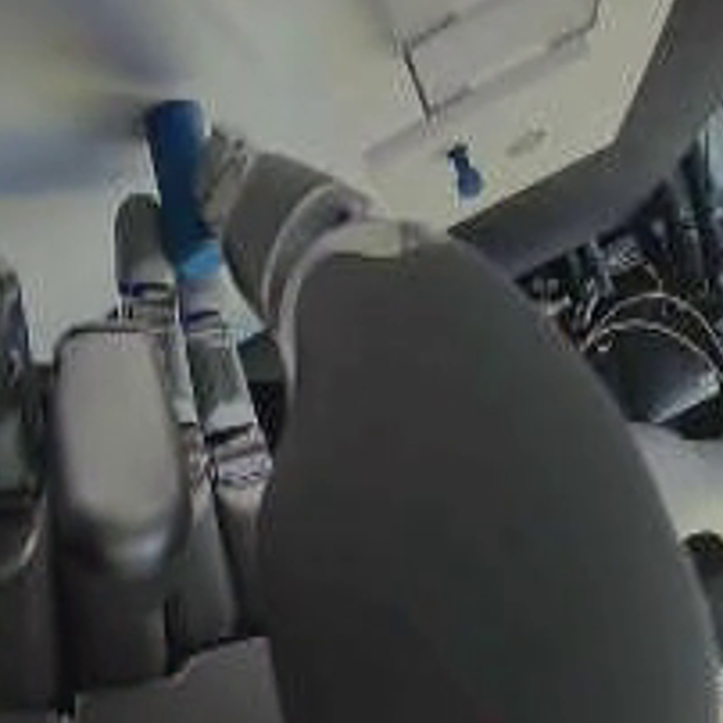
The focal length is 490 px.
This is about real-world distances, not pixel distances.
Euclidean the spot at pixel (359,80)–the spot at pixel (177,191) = 0.081 m.
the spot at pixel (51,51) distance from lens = 0.095 m.
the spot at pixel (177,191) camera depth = 0.116 m.
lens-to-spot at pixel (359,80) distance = 0.163 m.
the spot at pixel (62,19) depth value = 0.089 m.
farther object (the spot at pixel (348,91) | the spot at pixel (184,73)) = The spot at pixel (348,91).
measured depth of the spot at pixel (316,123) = 0.176 m.
